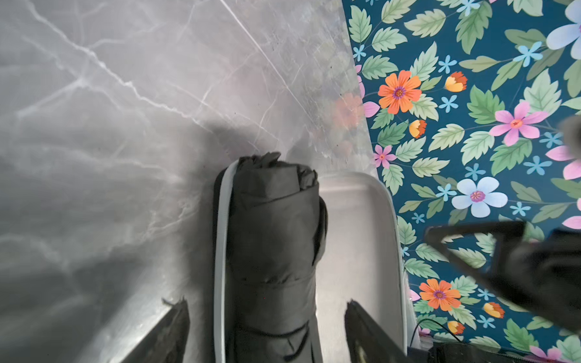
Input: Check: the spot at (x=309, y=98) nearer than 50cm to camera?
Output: Yes
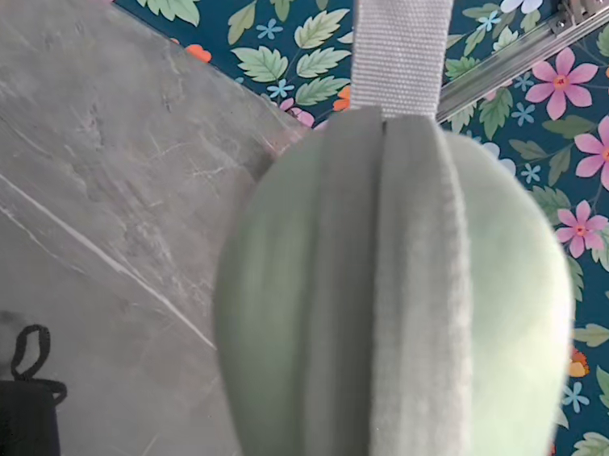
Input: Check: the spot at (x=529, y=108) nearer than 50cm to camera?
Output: No
